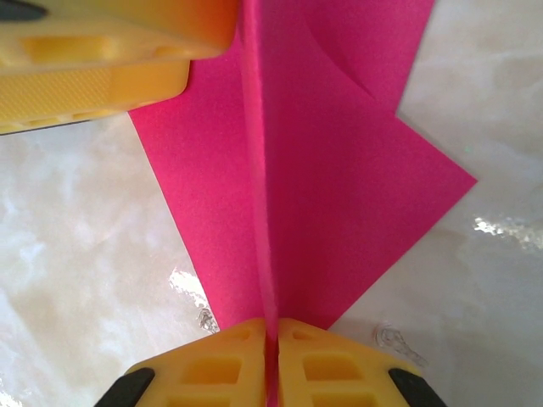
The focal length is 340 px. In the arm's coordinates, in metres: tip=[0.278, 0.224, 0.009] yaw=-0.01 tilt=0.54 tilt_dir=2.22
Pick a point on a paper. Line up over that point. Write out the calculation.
Paper: at (299, 188)
Spot straight below the gripper: (275, 331)
Gap right in the picture ≈ 0.008 m
Gap up in the picture ≈ 0.040 m
Picture right, in the arm's axes = (cos(yaw), sin(yaw)) = (cos(-0.01), sin(-0.01)) = (1.000, -0.010)
Picture up, in the arm's axes = (-sin(yaw), cos(yaw)) = (0.010, 1.000)
Move = gap right × picture right + gap up × picture up = 0.008 × (1.000, -0.010) + 0.040 × (0.010, 1.000) = (0.008, 0.040) m
New position = tip + move = (0.278, 0.224) + (0.008, 0.040) = (0.286, 0.264) m
Length of the move = √(0.008² + 0.040²) = 0.041 m
Lined up to begin with (within 0.02 m)? 0.041 ≥ 0.02, so no
